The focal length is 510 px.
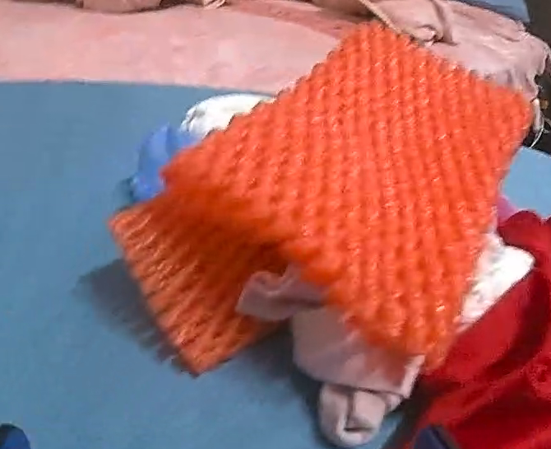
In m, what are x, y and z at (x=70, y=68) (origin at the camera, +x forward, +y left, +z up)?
(0.563, 0.243, 0.197)

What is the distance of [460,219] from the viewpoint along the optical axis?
16.2cm

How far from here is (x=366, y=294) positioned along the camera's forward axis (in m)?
0.142

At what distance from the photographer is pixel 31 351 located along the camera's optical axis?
0.555ft

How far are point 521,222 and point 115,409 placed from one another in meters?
0.180

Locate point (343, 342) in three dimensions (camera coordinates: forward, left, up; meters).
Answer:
(0.160, -0.022, -0.037)

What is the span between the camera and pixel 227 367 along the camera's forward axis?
17.9 cm

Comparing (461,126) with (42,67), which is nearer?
(461,126)

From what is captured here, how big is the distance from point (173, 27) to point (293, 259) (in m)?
0.751

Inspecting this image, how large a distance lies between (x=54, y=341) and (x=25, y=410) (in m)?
0.033

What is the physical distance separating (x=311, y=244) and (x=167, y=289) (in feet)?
0.182

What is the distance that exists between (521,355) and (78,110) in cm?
33.0

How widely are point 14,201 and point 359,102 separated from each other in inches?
7.23

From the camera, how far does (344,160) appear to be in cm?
17.1

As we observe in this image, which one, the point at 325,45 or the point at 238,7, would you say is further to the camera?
the point at 238,7

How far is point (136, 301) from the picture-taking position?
20.0 centimetres

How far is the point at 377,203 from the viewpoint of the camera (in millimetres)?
160

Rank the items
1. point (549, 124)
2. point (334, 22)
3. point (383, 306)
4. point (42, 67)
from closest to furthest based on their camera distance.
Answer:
point (383, 306), point (42, 67), point (334, 22), point (549, 124)

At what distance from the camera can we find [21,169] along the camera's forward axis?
0.905 ft

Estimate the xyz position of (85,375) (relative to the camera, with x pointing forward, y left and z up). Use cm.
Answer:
(16.5, 6.7, -5.2)

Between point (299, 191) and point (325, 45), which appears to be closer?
point (299, 191)

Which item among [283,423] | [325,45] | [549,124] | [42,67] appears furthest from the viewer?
[549,124]

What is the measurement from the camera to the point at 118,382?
0.542 feet
